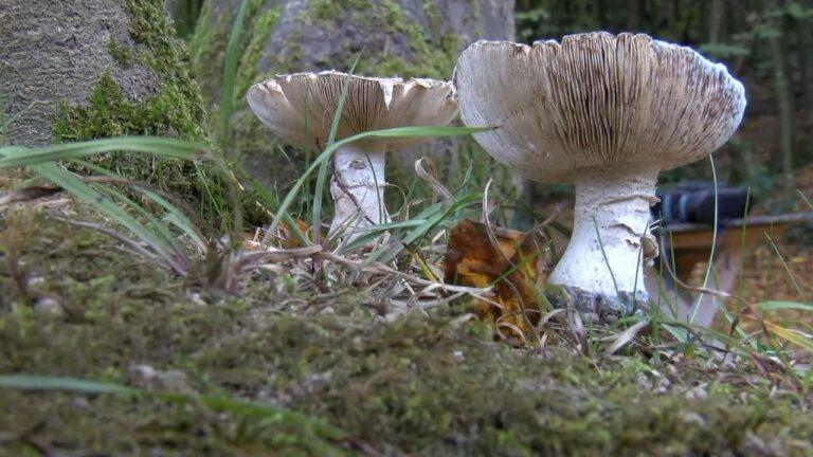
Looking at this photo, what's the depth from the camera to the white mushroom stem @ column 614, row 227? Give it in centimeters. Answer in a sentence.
The white mushroom stem @ column 614, row 227 has a depth from the camera of 48.2cm.
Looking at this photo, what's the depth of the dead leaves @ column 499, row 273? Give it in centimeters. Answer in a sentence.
The dead leaves @ column 499, row 273 has a depth from the camera of 42.8cm.
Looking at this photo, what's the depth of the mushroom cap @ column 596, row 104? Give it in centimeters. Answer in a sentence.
The mushroom cap @ column 596, row 104 has a depth from the camera of 45.7cm.
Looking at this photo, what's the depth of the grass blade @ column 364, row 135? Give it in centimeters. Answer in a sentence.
The grass blade @ column 364, row 135 has a depth from the camera of 41.4cm.
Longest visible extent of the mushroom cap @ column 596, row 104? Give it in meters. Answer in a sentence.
Lengthwise, the mushroom cap @ column 596, row 104 comes in at around 0.116m.
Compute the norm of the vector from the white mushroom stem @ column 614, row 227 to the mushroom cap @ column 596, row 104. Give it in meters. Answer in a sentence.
Between the white mushroom stem @ column 614, row 227 and the mushroom cap @ column 596, row 104, the distance is 0.057m.
